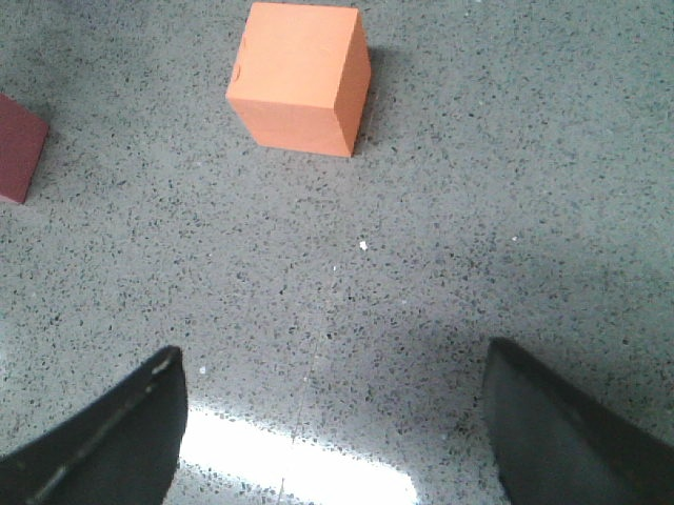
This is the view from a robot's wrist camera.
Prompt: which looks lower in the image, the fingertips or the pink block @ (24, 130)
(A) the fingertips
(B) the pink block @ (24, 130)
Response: A

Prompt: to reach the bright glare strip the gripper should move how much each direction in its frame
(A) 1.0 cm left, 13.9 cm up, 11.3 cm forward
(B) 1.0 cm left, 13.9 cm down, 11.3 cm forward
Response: B

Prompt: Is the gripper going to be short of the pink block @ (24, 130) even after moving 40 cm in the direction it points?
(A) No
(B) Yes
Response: A

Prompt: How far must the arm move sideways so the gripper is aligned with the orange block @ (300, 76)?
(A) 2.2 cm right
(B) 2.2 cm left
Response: B

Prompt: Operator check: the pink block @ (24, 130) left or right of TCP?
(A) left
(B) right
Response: A

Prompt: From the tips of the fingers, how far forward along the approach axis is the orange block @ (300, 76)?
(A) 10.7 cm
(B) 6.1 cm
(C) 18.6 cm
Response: C

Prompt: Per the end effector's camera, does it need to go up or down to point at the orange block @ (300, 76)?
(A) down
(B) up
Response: B

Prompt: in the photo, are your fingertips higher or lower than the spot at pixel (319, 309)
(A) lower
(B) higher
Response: A

